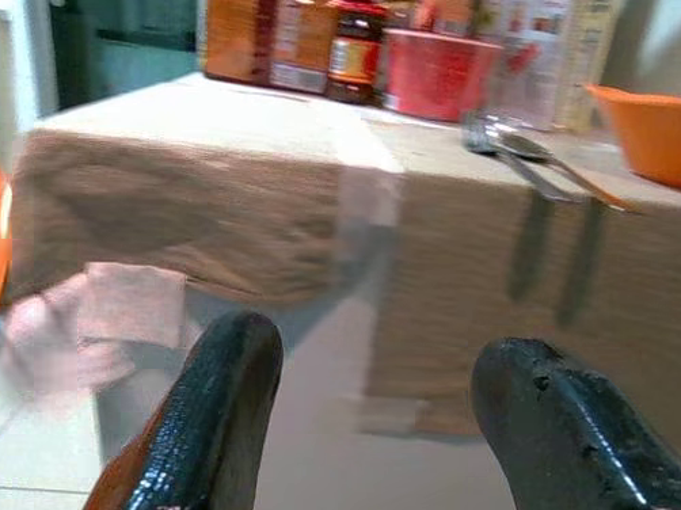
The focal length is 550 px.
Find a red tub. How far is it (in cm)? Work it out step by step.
Pixel: (438, 73)
Edge pixels: (389, 69), (486, 85)
Size in the image = √((486 - 389)² + (85 - 69)²) = 98 px
Real size ≈ 11.1 cm
Depth = focal length · real size / size in the image = 550 · 11.1 / 98 = 62.3 cm
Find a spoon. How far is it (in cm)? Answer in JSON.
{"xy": [520, 145], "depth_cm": 44.6}
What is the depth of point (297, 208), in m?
0.333
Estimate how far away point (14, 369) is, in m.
0.323
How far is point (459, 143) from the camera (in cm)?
47.0
